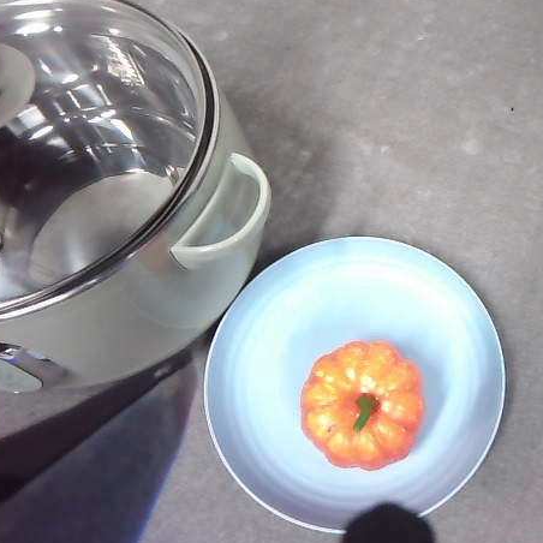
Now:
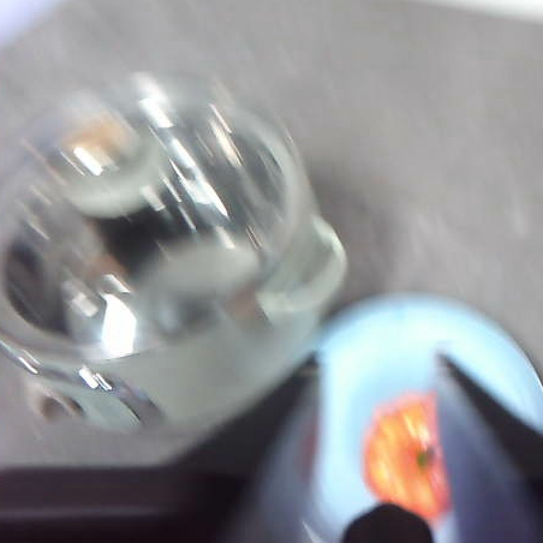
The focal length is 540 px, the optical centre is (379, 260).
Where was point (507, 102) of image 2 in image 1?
[456, 6]
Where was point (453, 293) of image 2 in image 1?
[398, 225]
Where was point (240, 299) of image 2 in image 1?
[143, 242]
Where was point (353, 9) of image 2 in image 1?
out of view
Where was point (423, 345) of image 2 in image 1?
[366, 283]
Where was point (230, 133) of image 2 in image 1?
[119, 37]
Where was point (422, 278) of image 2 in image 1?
[363, 208]
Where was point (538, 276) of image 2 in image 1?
[489, 204]
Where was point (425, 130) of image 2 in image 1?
[365, 38]
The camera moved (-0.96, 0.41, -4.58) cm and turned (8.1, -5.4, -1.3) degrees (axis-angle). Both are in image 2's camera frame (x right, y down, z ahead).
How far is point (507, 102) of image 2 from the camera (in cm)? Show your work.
Same point in image 1: (456, 6)
Lens distortion: small
Without the rotation = (456, 6) rotated by (-8.1, 5.4, 1.3) degrees = (508, 93)
Parallax in y = 93 − 102 = -9 px, too small to triangulate
Depth by eye ≈ 61.7 cm
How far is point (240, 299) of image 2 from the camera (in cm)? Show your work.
Same point in image 1: (143, 242)
Lens distortion: small
Without the rotation = (143, 242) rotated by (-8.1, 5.4, 1.3) degrees = (200, 313)
Parallax in x = 200 − 240 = -40 px
Pixels from centre = 200 − 379 = -179 px
Depth = (focal length × move right − pixels from centre × move ahead) / parallax = (540 × (-0.96) − (-179) × (-4.58)) / (-40) = (-518.4 − 819.82) / (-40) = -1338.22 / (-40) = 33.5 cm
